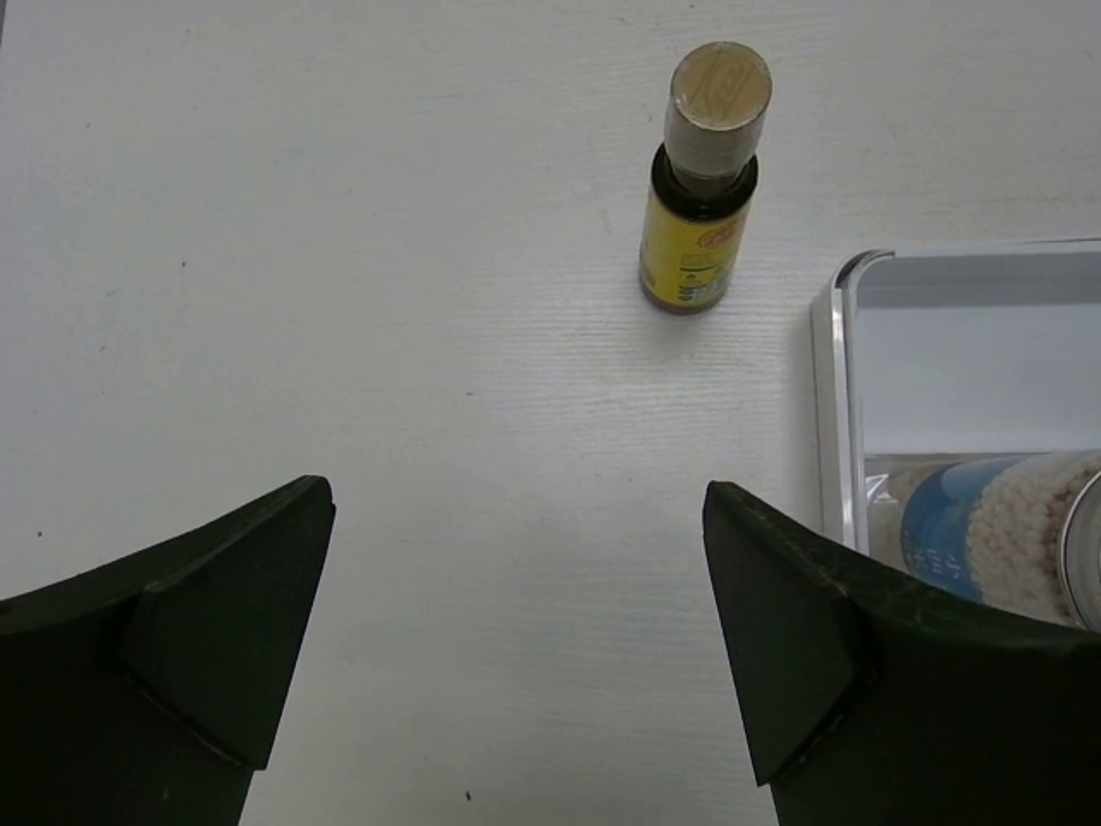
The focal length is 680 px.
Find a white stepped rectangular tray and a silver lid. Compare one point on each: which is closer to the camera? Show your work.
White stepped rectangular tray: at (957, 351), depth ~ 30.3 cm
Silver lid: at (719, 90), depth ~ 18.5 cm
Depths: 18.5 < 30.3
Closer to the camera: silver lid
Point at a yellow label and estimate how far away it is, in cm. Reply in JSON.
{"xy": [690, 257], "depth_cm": 26.1}
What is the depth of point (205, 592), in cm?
9.6
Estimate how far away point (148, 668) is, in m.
0.083
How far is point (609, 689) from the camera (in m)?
0.310
